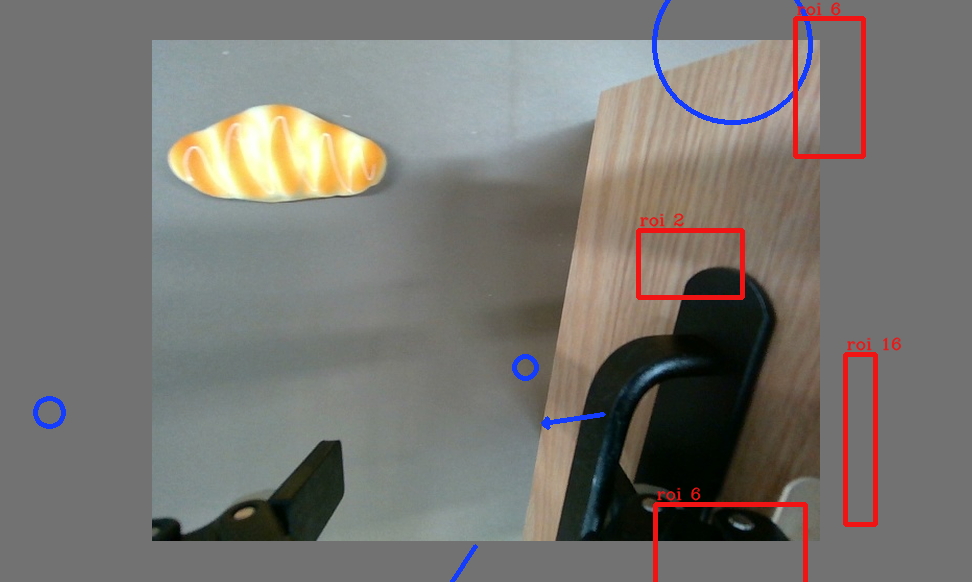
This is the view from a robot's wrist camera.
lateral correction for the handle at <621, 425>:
5.0cm to the right.
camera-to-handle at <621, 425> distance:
11.7cm.
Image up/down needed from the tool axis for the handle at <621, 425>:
Up.
